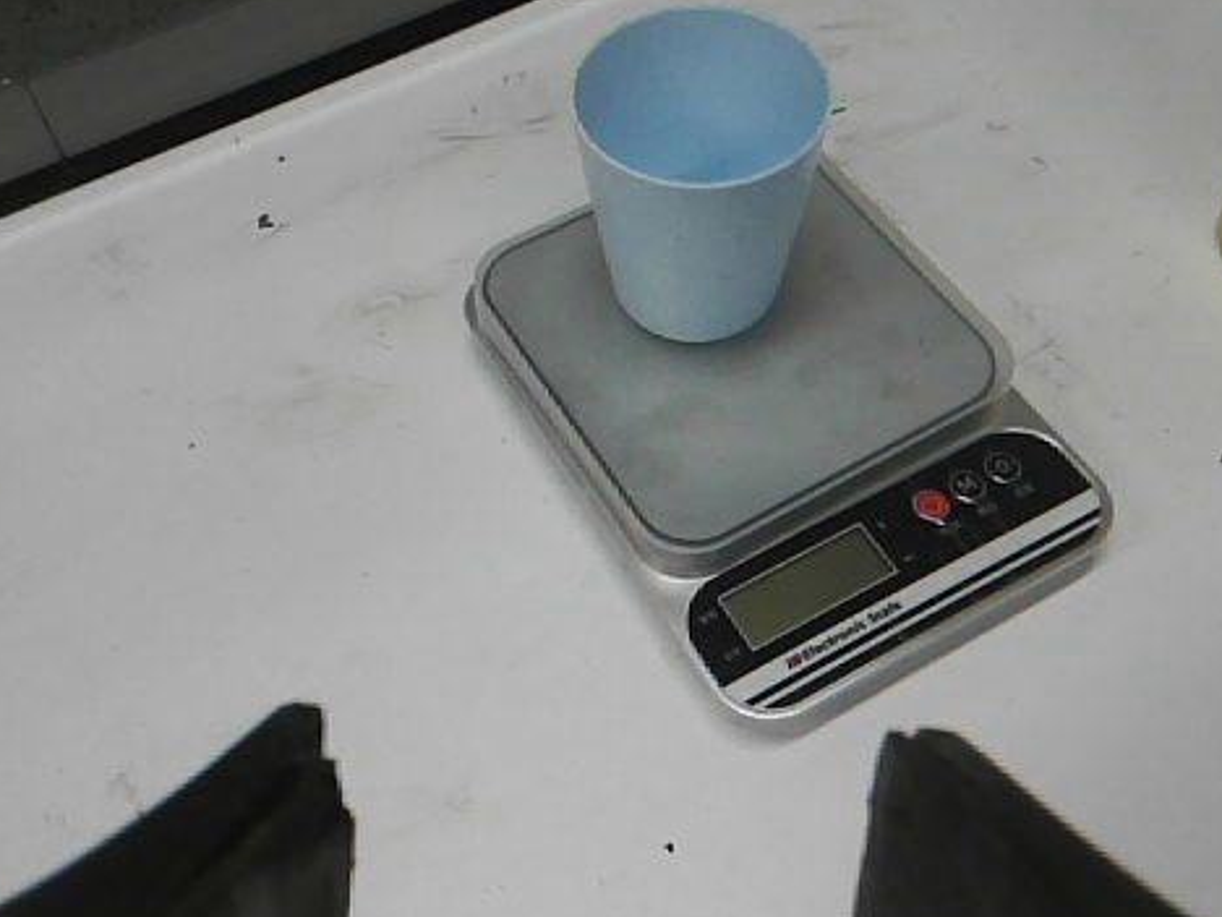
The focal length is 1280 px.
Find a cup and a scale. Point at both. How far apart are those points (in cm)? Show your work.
Cup: pixel (706, 100), depth ≈ 40.2 cm
Scale: pixel (831, 487), depth ≈ 39.9 cm
Difference across the image ≈ 12.7 cm
Depth difference = 40.2 - 39.9 = 0.3 cm
Straight-line distance = sqrt(difference across the image^2 + depth difference^2) = sqrt(12.7^2 + 0.3^2) = 12.7 cm
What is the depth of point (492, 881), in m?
0.37
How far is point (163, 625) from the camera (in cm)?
41.9
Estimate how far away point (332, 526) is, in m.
0.44
